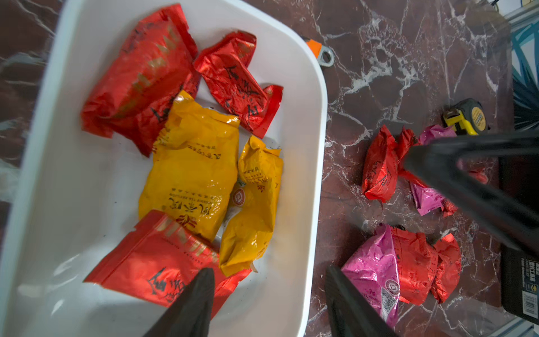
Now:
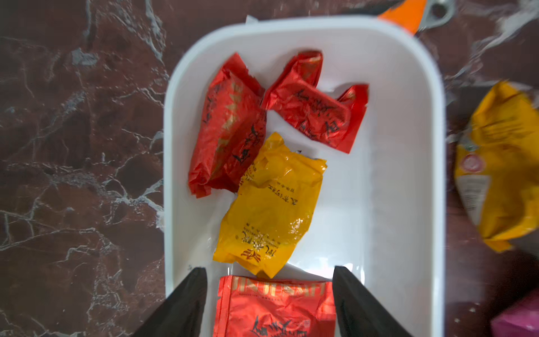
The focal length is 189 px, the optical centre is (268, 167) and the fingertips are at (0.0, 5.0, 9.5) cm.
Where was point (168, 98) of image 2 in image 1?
[70, 4]
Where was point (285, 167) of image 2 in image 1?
[202, 126]
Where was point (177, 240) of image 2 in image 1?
[44, 176]
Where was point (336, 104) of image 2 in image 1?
[260, 90]
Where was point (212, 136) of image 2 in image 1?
[131, 67]
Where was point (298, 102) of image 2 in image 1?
[227, 79]
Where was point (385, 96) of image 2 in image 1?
[293, 102]
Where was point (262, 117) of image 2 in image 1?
[193, 80]
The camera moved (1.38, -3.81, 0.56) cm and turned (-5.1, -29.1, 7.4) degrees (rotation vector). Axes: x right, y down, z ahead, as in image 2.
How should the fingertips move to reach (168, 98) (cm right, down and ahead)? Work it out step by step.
Same point in image 1: (70, 4)
Lens distortion: small
Without the rotation = (70, 4) rotated by (5.1, 29.1, -7.4) degrees = (190, 45)
Shift in y = 45 - 98 = -53 px
Pixels from centre = 45 - 167 = -122 px
Depth = (focal length * move down - pixels from centre * move ahead) / shift = (189 * (-3.81) - (-122) * 0.56) / (-53) = (-720.09 - (-68.32)) / (-53) = -651.77 / (-53) = 12.3 cm
Right of the camera: about -6.6 cm
Down from the camera: about -4.2 cm
From the fingertips = (right, down, depth) - fingertips = (-6.6, -4.2, 12.3) - (0.0, 5.0, 9.5) = (-6.6, -9.2, 2.8) cm
Between the fingers? no
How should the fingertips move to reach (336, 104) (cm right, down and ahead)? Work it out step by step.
Same point in image 1: (260, 90)
Lens distortion: small
Without the rotation = (260, 90) rotated by (5.1, 29.1, -7.4) degrees = (351, 55)
Shift in y = 55 - 104 = -49 px
Pixels from centre = 55 - 167 = -112 px
Depth = (focal length * move down - pixels from centre * move ahead) / shift = (189 * (-3.81) - (-112) * 0.56) / (-49) = (-720.09 - (-62.72)) / (-49) = -657.37 / (-49) = 13.4 cm
Right of the camera: about 4.8 cm
Down from the camera: about -4.2 cm
From the fingertips = (right, down, depth) - fingertips = (4.8, -4.2, 13.4) - (0.0, 5.0, 9.5) = (4.8, -9.2, 3.9) cm
Between the fingers? no
